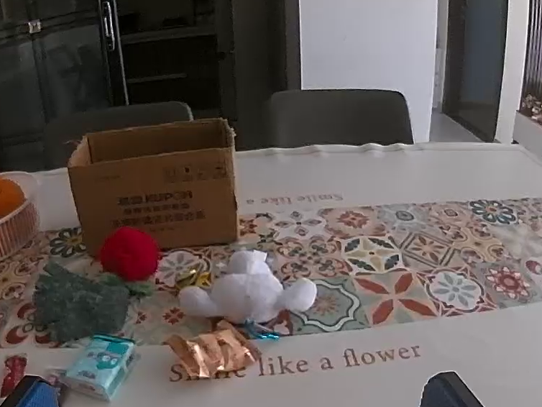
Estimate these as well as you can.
Prompt: Which of the two, the crumpled gold wrapper or the green knitted cloth at (81, 305), is physically smaller?
Response: the crumpled gold wrapper

Prompt: Starting at the open cardboard box at (157, 190) in the picture, would you move down or up to reach the green knitted cloth at (81, 305)?
Response: down

Prompt: Seen in the photo, is the green knitted cloth at (81, 305) positioned left or right of the white plush toy?
Response: left

